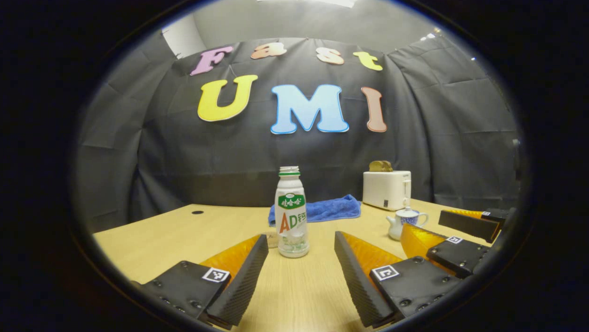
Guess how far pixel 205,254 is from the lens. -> 251 millimeters or so.
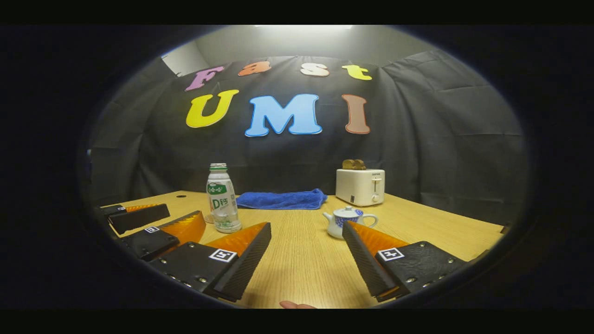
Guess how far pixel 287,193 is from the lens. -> 584 millimeters or so.
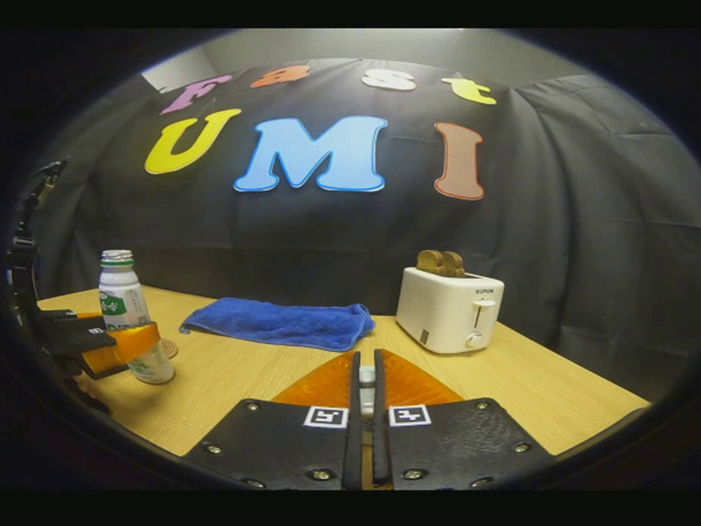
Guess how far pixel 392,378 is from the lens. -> 99 millimeters or so.
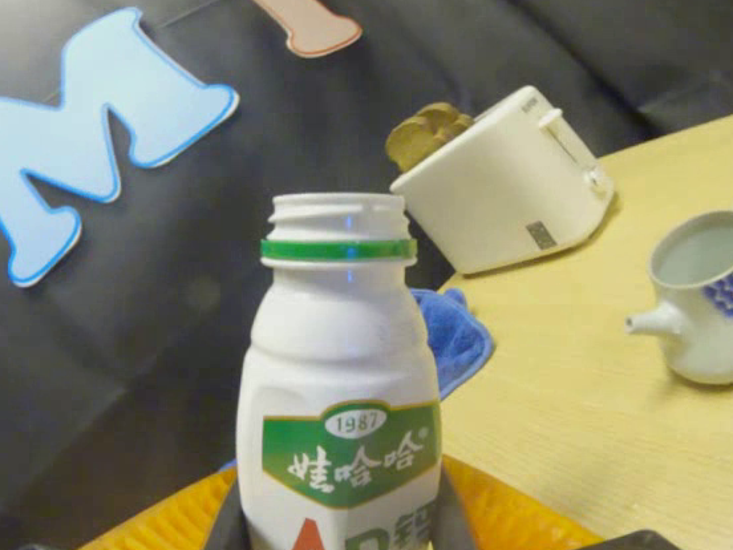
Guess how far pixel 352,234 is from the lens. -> 95 millimeters or so.
